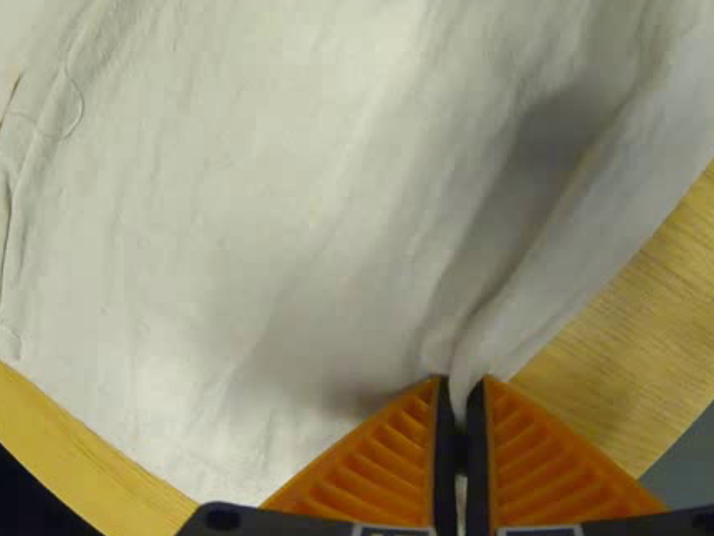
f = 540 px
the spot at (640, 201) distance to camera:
130 millimetres
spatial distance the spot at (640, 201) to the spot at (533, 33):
62 millimetres
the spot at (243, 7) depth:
148 millimetres
